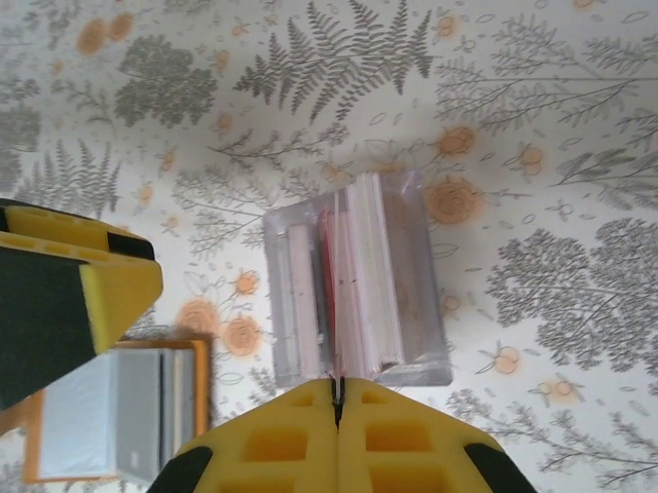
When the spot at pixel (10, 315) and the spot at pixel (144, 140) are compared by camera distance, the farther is the spot at pixel (144, 140).
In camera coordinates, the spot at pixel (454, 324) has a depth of 237 millimeters.
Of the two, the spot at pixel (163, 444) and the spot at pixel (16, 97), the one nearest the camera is the spot at pixel (163, 444).
